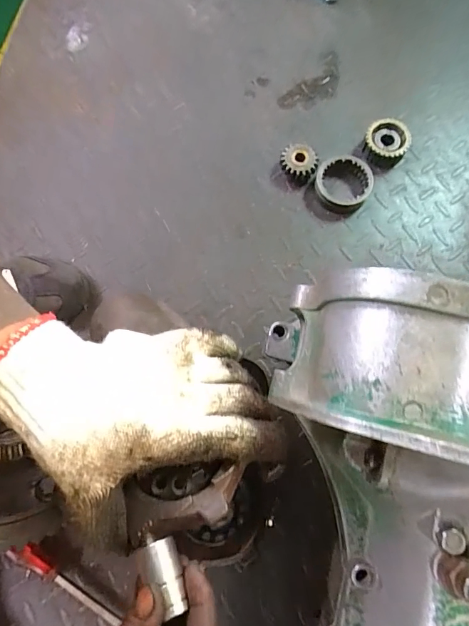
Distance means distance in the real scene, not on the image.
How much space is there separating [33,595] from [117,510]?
9.99 inches

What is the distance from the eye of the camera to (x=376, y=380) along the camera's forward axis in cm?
19.4

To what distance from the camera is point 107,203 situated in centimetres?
51.2

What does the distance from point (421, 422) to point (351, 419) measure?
0.032m

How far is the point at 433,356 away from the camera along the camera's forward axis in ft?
0.628

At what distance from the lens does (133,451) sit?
23.1 centimetres

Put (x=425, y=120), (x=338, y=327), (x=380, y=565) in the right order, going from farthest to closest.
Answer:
(x=425, y=120)
(x=380, y=565)
(x=338, y=327)

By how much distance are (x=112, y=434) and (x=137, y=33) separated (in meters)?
0.580

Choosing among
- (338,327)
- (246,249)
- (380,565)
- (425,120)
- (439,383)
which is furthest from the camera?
(425,120)

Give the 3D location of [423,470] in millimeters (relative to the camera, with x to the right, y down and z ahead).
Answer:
(112, 93, 235)

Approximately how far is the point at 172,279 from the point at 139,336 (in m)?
0.223

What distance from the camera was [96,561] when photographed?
0.405m

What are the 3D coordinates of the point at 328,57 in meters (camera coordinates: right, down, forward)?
(0.132, -0.358, 0.558)

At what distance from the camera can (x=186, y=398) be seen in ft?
0.808

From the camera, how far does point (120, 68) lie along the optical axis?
0.566 metres

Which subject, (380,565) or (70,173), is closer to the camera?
(380,565)

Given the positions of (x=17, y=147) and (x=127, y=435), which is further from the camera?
(x=17, y=147)

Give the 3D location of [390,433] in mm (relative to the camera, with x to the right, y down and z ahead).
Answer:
(73, 56, 185)

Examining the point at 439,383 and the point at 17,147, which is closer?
the point at 439,383

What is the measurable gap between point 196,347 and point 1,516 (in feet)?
0.662

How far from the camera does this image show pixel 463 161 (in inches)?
20.61

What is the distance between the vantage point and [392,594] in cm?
26.1

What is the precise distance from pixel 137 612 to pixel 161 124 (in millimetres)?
530
